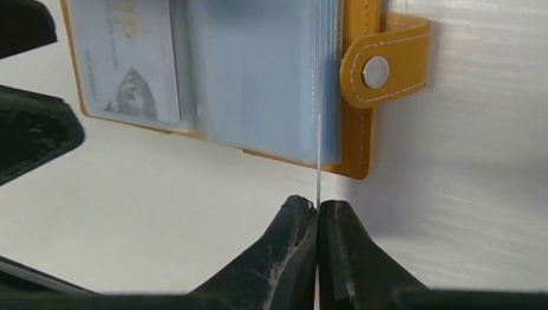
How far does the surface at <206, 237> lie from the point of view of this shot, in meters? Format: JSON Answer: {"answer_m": 0.263}
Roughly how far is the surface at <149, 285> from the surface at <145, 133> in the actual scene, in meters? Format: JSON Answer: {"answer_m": 0.097}
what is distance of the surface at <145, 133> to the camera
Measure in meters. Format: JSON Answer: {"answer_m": 0.258}
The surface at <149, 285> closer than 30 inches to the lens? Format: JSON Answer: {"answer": true}
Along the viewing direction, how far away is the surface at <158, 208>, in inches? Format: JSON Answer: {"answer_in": 10.8}
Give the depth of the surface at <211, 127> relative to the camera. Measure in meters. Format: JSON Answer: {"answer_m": 0.220}
